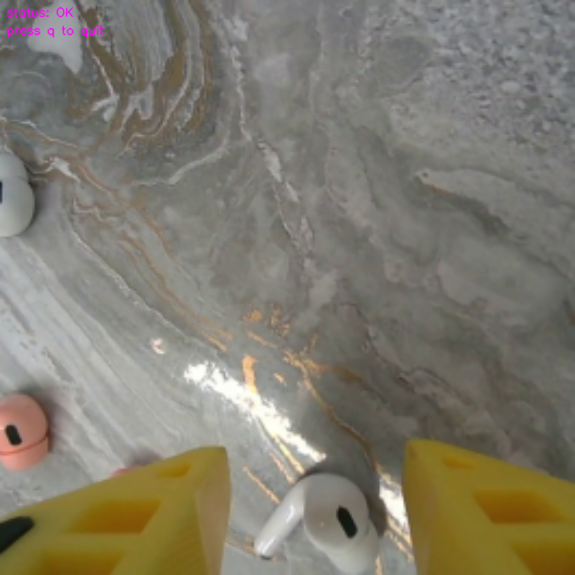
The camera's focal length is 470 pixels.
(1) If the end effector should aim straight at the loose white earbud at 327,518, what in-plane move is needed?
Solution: right: 0.003 m and down: 0.015 m
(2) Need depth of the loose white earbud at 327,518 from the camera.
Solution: 0.099 m
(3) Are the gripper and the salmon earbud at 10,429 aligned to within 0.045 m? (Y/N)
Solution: N
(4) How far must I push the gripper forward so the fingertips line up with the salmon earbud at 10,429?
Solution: 0.033 m
